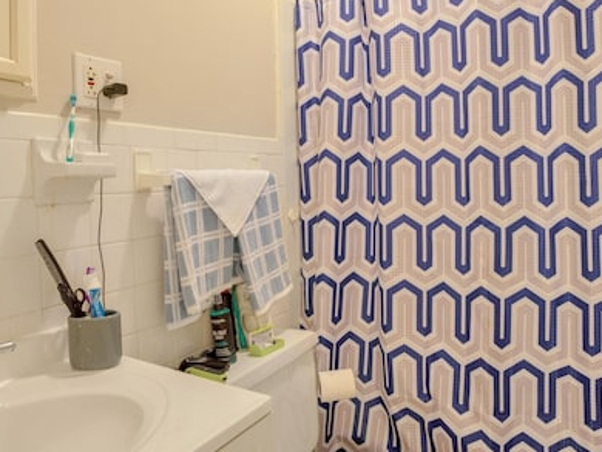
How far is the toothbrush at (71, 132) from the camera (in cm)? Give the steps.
Opposite edges: (73, 93), (69, 162)
True span across the view ≈ 13.2 cm
Apparent span = √((73 − 69)² + (162 − 93)²) = 69 px
Focal length ≈ 470 px
Distance from the camera = focal length × true span ÷ apparent span = 470 × 13.2 ÷ 69 = 89.9 cm
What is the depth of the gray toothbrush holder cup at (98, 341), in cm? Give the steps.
Opposite edges: (107, 310), (107, 369)
True span across the view ≈ 10.4 cm
Apparent span = 369 − 310 = 59 px
Distance from the camera = focal length × true span ÷ apparent span = 470 × 10.4 ÷ 59 = 82.8 cm
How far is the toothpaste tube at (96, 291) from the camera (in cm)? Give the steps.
Opposite edges: (90, 266), (97, 317)
True span across the view ≈ 9.6 cm
Apparent span = √((97 − 90)² + (317 − 266)²) = 51 px
Distance from the camera = focal length × true span ÷ apparent span = 470 × 9.6 ÷ 51 = 88.5 cm
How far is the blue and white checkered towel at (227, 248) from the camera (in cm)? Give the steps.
Opposite edges: (182, 171), (182, 325)
True span across the view ≈ 36.5 cm
Apparent span = 325 − 171 = 154 px
Distance from the camera = focal length × true span ÷ apparent span = 470 × 36.5 ÷ 154 = 111.4 cm
